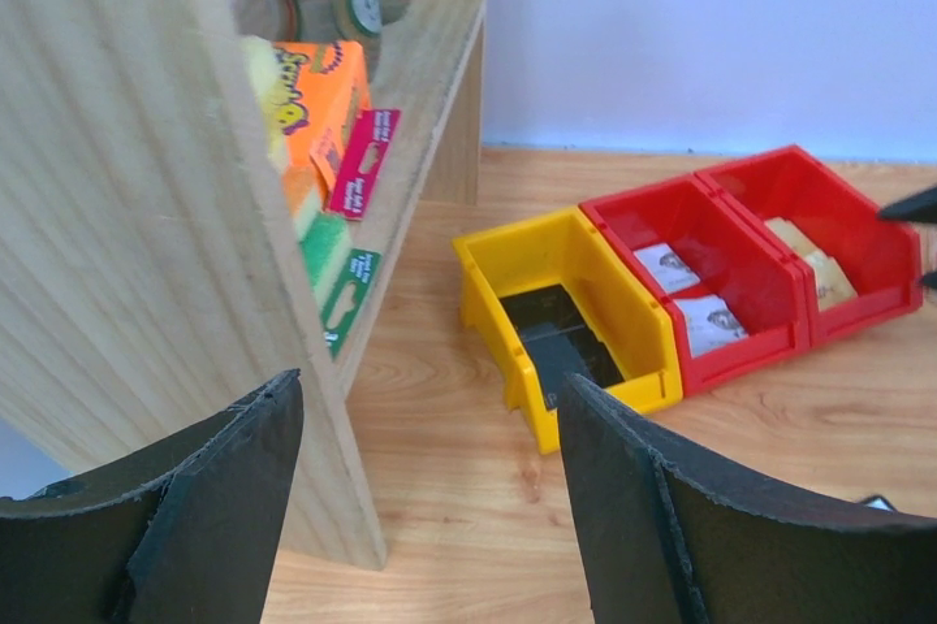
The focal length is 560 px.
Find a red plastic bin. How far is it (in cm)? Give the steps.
Location: (670, 213)
Opposite edges: (659, 182), (762, 366)
Span in pixels = √((762 − 659)² + (366 − 182)²) = 211 px
Real span ≈ 18.0 cm
Depth = focal length × real span / span in pixels = 560 × 18.0 / 211 = 47.8 cm
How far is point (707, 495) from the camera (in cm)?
7.3
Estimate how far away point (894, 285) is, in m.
0.476
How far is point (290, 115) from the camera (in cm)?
26.7
